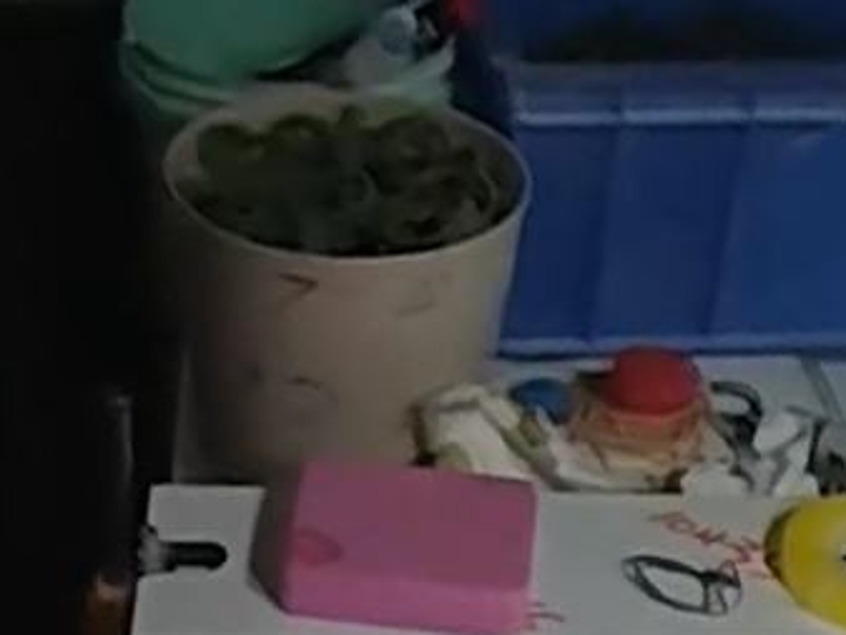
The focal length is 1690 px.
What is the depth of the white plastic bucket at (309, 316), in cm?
56.8
